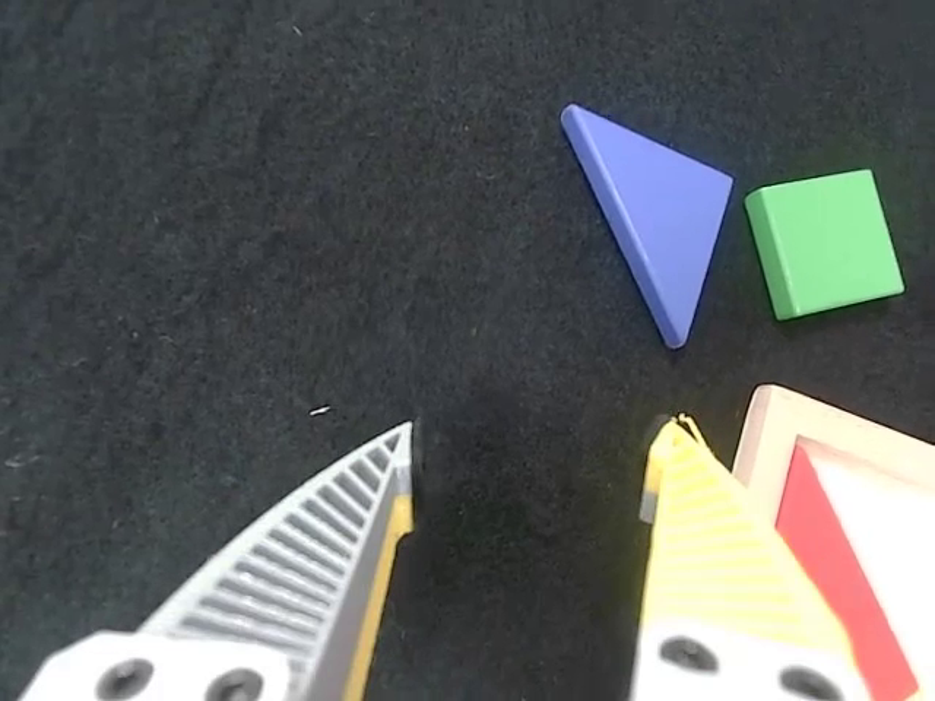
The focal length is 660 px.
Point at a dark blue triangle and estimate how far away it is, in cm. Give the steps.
Position in the image: (658, 219)
Opposite edges: (612, 232), (729, 176)
Apparent size = √((729 − 612)² + (232 − 176)²) = 130 px
True size ≈ 3.5 cm
Distance from the camera = focal length × true size ÷ apparent size = 660 × 3.5 ÷ 130 = 17.8 cm
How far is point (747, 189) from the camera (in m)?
0.180
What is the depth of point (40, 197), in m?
0.144
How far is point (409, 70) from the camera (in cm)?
16.5
